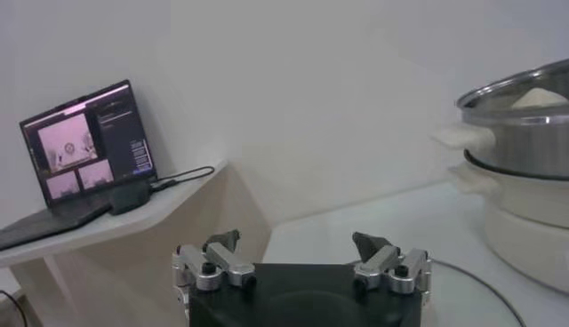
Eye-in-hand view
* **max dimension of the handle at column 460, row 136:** 70 millimetres
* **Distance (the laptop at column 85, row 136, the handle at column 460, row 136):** 811 millimetres
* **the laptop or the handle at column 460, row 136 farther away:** The laptop
